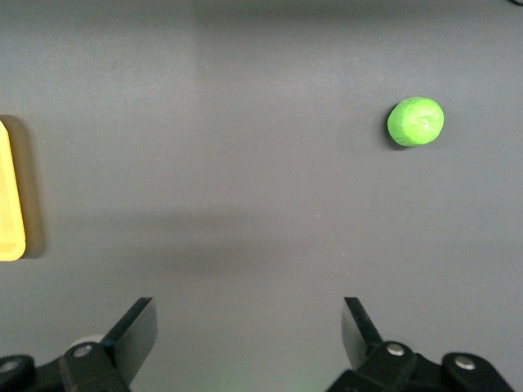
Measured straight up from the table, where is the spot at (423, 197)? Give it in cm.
0.0
